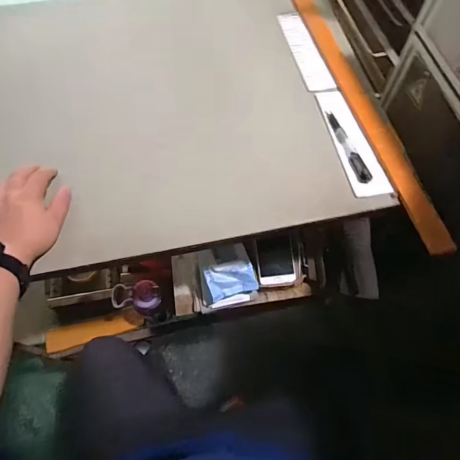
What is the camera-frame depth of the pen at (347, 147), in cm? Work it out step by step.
Edge pixels: (330, 112), (367, 183)
True span across the view ≈ 12.4 cm
Apparent span = √((367 - 330)² + (183 - 112)²) = 80 px
Focal length ≈ 350 px
Distance from the camera = focal length · true span / apparent span = 350 · 12.4 / 80 = 54.2 cm
